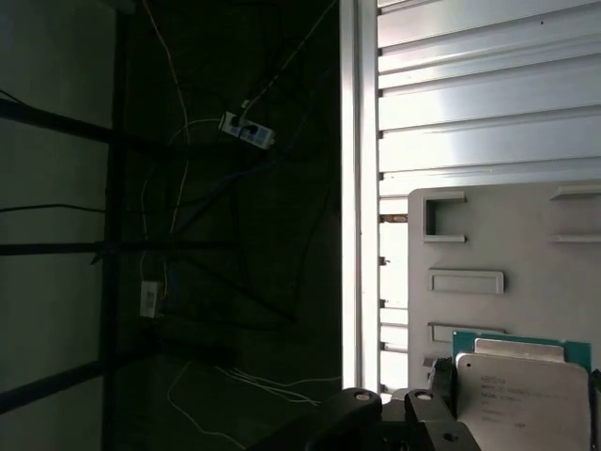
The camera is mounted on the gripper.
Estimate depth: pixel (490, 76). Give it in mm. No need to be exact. 294
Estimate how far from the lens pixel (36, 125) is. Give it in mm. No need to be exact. 1243
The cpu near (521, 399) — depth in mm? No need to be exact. 133
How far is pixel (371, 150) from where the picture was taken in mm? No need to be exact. 324
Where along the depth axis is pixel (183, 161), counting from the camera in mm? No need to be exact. 1374
